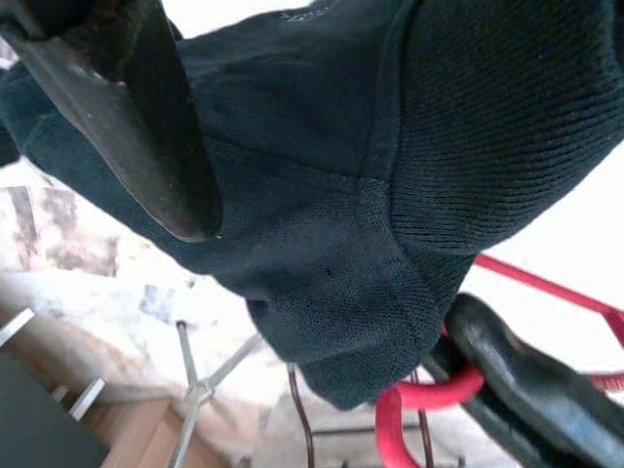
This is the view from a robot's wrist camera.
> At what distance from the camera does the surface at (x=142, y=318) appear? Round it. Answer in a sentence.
I'd estimate 52 inches.
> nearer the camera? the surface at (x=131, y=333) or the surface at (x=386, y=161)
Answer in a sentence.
The surface at (x=386, y=161) is nearer.
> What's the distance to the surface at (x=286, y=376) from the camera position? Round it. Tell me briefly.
53 inches, roughly.
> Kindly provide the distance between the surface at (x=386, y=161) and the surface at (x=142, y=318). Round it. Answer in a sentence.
It's about 54 inches.
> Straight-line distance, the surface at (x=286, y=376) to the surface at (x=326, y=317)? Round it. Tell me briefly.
Just about 52 inches.
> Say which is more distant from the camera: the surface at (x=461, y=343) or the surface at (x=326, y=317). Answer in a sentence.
I think the surface at (x=461, y=343).
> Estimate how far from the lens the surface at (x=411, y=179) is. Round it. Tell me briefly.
Roughly 4 inches from the viewpoint.
